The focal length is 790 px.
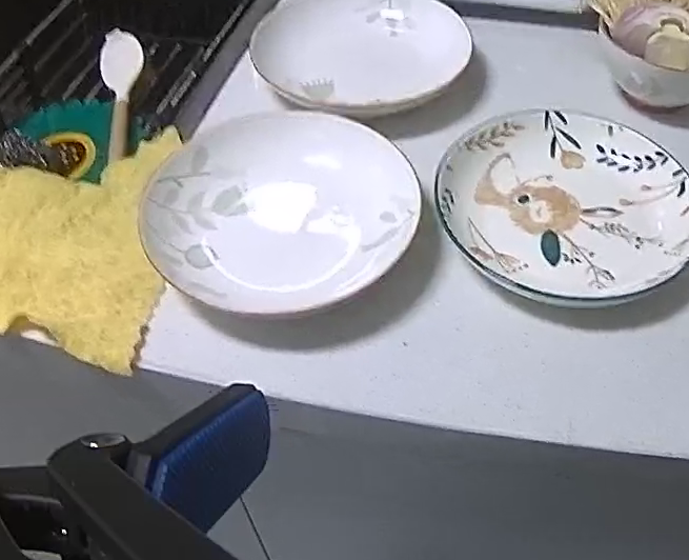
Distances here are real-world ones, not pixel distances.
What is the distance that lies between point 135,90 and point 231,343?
0.387 meters

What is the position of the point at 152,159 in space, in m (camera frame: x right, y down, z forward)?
(-0.150, -0.089, 0.588)

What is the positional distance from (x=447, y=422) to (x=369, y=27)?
39.5 centimetres

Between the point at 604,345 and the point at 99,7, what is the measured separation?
2.183 feet

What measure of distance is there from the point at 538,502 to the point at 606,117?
1.046 feet

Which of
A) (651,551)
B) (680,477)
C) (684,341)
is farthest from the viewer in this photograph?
(651,551)

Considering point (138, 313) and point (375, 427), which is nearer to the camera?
point (375, 427)

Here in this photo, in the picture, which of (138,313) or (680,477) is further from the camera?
(138,313)

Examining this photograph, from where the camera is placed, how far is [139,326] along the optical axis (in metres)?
0.484

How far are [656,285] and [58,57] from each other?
0.668m

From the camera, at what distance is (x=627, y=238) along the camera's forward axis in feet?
1.665

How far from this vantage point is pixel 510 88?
0.633 m

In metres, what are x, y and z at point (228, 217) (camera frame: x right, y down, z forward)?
(-0.081, -0.042, 0.540)

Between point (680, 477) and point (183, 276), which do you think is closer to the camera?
point (680, 477)

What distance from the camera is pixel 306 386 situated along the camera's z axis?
454mm

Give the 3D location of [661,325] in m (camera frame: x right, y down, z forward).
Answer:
(0.198, 0.031, 0.468)

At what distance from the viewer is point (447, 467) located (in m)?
0.467

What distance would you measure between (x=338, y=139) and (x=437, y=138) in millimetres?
88

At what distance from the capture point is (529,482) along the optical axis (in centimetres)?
45.6

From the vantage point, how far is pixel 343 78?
2.104 ft

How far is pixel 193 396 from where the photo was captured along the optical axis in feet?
1.548

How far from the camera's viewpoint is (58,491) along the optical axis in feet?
0.305

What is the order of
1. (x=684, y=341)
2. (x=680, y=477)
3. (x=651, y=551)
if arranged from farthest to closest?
(x=651, y=551)
(x=684, y=341)
(x=680, y=477)
